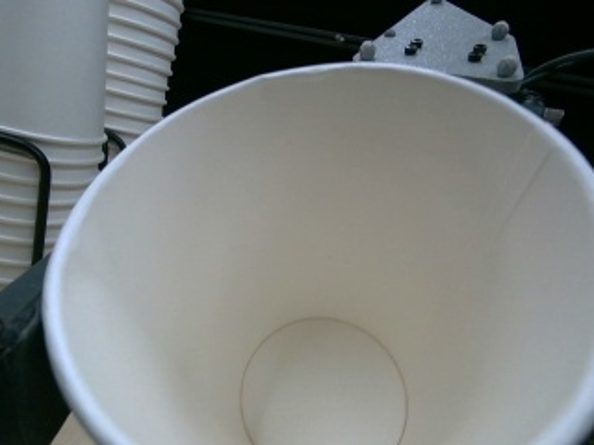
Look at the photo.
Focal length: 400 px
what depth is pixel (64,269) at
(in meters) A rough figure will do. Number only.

0.07

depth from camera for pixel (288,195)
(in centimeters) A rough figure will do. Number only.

12

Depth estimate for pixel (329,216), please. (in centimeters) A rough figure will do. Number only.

13

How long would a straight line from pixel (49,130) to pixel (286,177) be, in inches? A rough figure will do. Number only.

8

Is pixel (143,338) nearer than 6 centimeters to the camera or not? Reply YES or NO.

NO.

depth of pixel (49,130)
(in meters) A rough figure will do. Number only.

0.24

